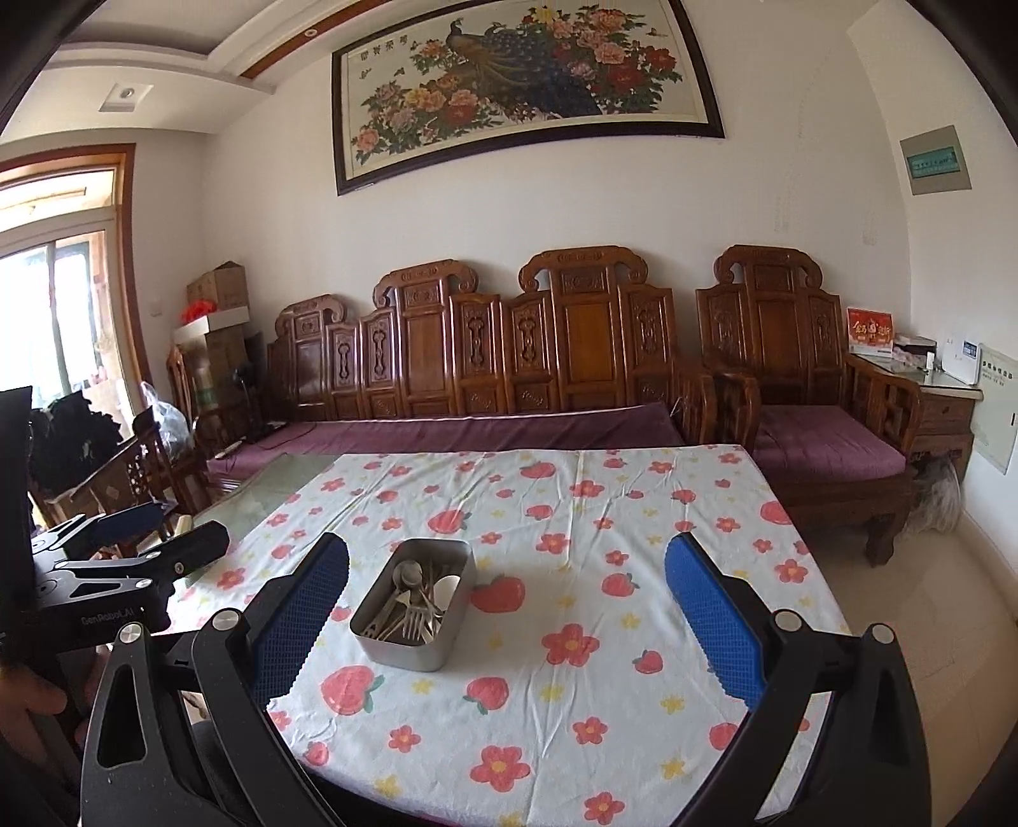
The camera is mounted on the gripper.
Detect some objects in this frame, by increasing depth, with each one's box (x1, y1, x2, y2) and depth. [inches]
- strawberry print tablecloth: [170, 446, 847, 827], 14.3 in
- metal fork: [403, 606, 434, 644], 17.8 in
- metal cutlery box: [349, 538, 477, 672], 22.9 in
- purple seat cushion: [753, 405, 906, 482], 37.2 in
- wooden armchair: [697, 246, 919, 564], 37.7 in
- purple seat cushion: [207, 403, 683, 480], 50.5 in
- carved wooden sofa: [265, 246, 715, 444], 58.8 in
- cardboard box: [179, 324, 248, 410], 65.7 in
- cardboard box: [186, 261, 249, 311], 69.2 in

